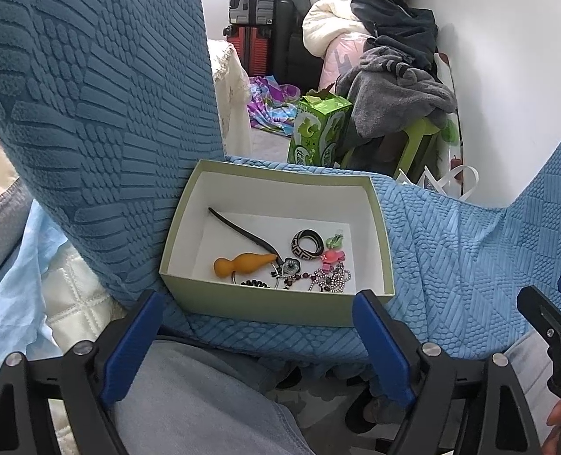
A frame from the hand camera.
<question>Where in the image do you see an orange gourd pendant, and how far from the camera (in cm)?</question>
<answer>(x=243, y=264), 36.0 centimeters</answer>
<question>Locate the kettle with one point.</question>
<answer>not found</answer>
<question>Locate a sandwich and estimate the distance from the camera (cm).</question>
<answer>not in the image</answer>
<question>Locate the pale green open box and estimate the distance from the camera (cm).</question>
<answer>(x=261, y=304), 28.0 centimeters</answer>
